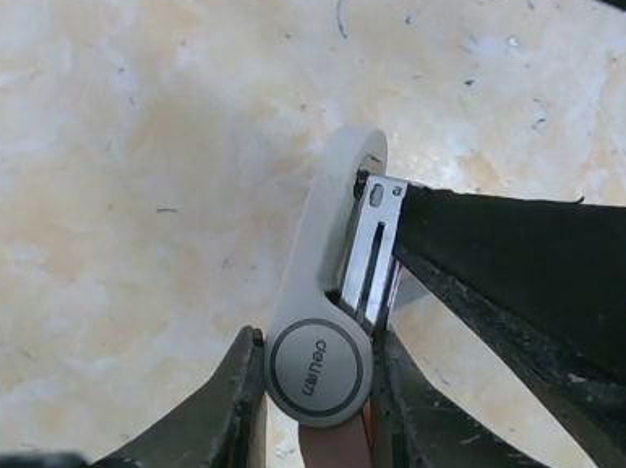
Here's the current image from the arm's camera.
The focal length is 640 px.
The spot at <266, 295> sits 25cm from the camera.
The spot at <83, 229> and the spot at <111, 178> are 2cm apart.
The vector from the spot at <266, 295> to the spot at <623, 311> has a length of 15cm.
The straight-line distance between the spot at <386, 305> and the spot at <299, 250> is 2cm.
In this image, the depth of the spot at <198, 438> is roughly 8cm.
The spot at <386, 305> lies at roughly 14cm from the camera.
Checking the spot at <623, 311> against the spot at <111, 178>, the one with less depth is the spot at <623, 311>.
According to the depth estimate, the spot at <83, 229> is 24cm from the camera.
